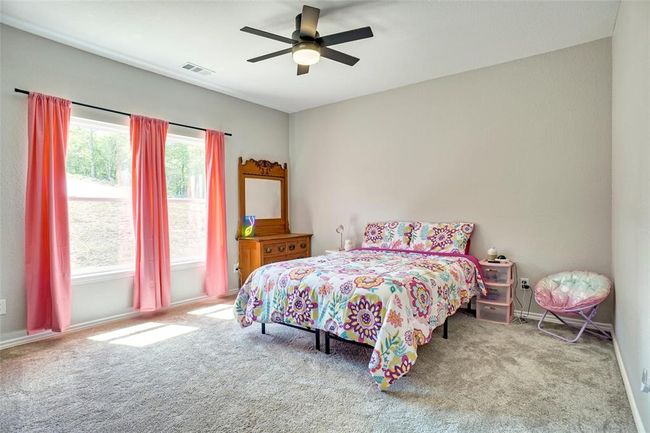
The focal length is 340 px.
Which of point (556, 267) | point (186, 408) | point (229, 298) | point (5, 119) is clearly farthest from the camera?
point (229, 298)

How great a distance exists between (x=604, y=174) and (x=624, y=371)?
188 cm

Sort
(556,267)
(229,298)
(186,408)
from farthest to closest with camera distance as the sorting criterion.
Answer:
(229,298) → (556,267) → (186,408)

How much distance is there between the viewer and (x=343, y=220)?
527cm

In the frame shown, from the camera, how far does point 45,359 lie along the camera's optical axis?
2768 millimetres

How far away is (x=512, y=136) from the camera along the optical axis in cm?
382

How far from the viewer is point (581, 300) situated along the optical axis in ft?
9.63

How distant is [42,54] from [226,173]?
2.27m

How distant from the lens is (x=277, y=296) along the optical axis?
2.96m

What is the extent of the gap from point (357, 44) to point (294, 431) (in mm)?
3309

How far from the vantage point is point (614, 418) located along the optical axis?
1.93 metres

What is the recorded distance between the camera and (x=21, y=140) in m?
3.09

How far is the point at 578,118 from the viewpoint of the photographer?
3.44 m

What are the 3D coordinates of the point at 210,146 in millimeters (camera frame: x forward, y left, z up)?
(4602, 1539, 941)

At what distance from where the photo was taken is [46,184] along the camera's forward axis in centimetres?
317

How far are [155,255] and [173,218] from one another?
615mm

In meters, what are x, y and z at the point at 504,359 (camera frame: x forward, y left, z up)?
(2.69, -1.41, -1.12)

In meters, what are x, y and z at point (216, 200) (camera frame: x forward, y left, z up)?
(4.66, 1.48, 0.22)

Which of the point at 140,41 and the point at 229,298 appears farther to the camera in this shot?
the point at 229,298

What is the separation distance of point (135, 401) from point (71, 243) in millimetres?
2111

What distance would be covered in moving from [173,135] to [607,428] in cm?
472

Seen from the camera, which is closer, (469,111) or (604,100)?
(604,100)
